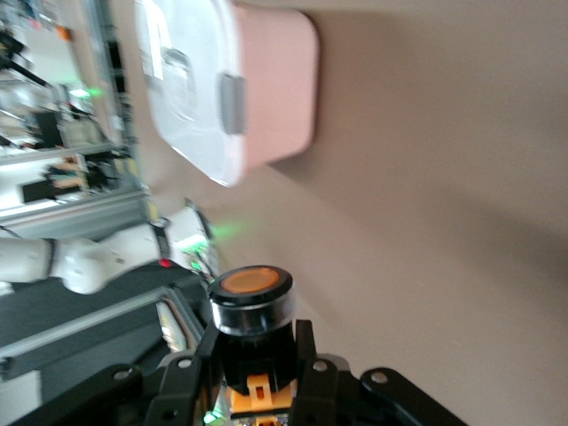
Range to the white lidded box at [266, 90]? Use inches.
Roughly 16.4 inches
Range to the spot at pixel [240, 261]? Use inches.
Roughly 35.1 inches
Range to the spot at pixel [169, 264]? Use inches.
Roughly 43.2 inches
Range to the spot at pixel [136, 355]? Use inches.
Roughly 80.5 inches
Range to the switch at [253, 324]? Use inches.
Roughly 5.0 inches
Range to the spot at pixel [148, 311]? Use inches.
Roughly 80.1 inches
